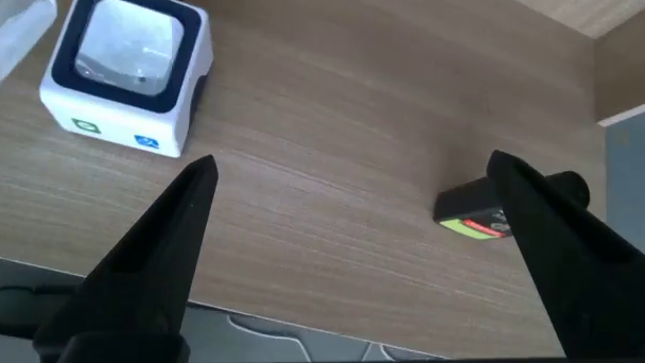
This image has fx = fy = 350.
<question>Where along the depth axis is pixel [320, 41], counting from the camera?
1) 375 millimeters 2) 207 millimeters</question>
<answer>1)</answer>
<question>What depth does the camera see pixel [488, 265] at?
1) 1201 millimeters 2) 369 millimeters 3) 665 millimeters 4) 2167 millimeters</question>
<answer>2)</answer>
<question>Determine the distance from pixel [516, 117] to pixel [320, 41].
1) 439 millimeters 2) 260 millimeters</question>
<answer>2)</answer>
<question>pixel [516, 117] vs pixel [226, 296], which is further away
1) pixel [226, 296] 2) pixel [516, 117]</question>
<answer>2)</answer>
<question>What's the depth of pixel [87, 220] in this frame?
1) 271 millimeters 2) 590 millimeters 3) 1283 millimeters</question>
<answer>1)</answer>
